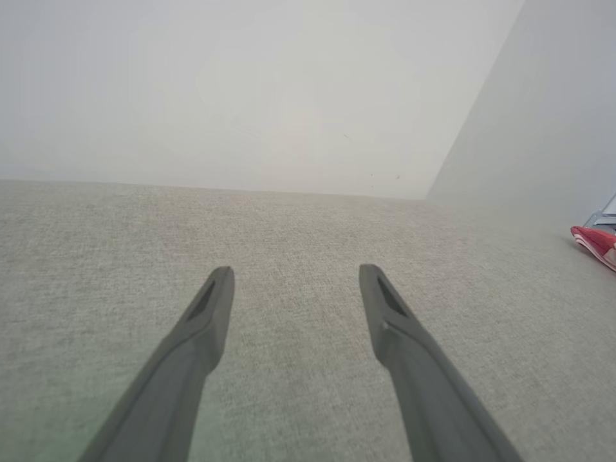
nearer to lens (the spot at pixel 55,194 / the spot at pixel 578,400)	the spot at pixel 578,400
nearer to lens (the spot at pixel 190,247 / the spot at pixel 284,369)	the spot at pixel 284,369
nearer to lens (the spot at pixel 216,392 / the spot at pixel 536,240)	the spot at pixel 216,392
the spot at pixel 261,231 depth from viewpoint	24.1 centimeters
